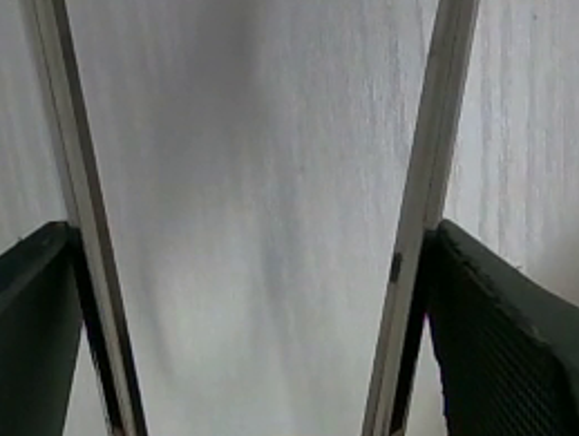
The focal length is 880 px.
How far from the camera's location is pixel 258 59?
0.188 metres

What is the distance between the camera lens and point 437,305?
0.142 metres

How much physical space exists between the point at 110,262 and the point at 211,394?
0.042 meters

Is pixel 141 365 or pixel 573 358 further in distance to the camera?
pixel 141 365

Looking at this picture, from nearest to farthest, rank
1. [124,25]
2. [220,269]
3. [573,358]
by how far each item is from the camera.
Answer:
[573,358] < [124,25] < [220,269]

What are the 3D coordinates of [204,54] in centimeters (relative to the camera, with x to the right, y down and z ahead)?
(-1.8, -3.5, 18.5)

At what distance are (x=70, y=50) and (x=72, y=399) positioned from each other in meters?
0.082

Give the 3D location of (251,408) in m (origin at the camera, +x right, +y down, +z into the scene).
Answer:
(-0.010, 0.045, 0.216)

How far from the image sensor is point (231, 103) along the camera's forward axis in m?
0.190

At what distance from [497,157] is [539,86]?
19mm

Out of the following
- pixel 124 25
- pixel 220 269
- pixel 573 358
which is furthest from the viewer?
pixel 220 269

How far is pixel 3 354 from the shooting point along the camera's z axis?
0.338ft

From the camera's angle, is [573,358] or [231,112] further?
[231,112]

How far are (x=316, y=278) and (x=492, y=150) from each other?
5.1 centimetres

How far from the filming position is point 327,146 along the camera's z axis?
0.197m

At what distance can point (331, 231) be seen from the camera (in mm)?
205

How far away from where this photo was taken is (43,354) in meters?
0.123

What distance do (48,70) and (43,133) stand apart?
1.4 centimetres

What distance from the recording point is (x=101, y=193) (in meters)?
0.191

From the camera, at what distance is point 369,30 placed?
19.0 centimetres

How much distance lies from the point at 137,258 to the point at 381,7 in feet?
0.256

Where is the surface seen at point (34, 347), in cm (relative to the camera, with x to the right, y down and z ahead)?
(-3.4, 1.7, 11.7)
